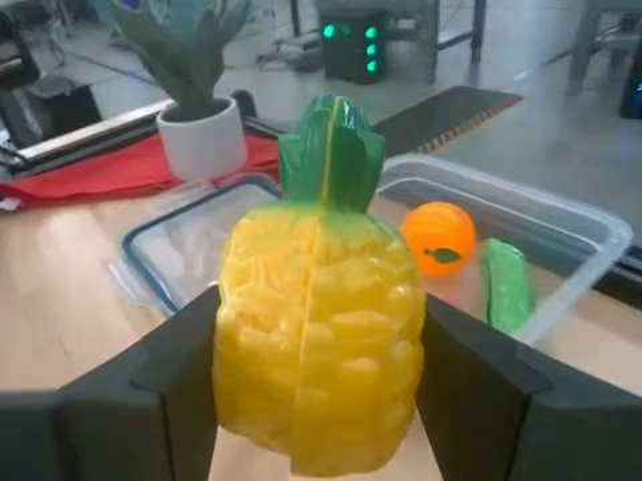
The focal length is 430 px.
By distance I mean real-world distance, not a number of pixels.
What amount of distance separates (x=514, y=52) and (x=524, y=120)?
1.381m

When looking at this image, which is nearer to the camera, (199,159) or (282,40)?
(199,159)

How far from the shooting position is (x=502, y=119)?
8.546ft

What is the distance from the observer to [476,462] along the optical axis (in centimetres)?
7.5

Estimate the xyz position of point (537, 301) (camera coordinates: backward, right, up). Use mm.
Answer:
(-284, 133, -38)

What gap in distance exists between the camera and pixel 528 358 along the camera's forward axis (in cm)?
7.1

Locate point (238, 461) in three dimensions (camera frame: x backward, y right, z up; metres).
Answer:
(-0.234, -0.046, -0.121)

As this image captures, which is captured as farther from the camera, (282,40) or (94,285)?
(282,40)

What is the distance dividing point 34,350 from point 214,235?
179 mm

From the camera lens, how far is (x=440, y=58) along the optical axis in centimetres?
369.3

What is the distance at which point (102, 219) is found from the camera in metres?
0.471

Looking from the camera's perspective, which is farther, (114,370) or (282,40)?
(282,40)

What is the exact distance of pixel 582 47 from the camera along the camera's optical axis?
275.2 cm

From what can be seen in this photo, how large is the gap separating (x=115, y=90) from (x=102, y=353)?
4.058 meters

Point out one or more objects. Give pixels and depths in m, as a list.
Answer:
- yellow toy pineapple (317,333): 0.078 m

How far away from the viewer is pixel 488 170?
7.064 feet

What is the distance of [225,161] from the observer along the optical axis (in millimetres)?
509

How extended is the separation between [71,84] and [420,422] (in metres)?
2.547
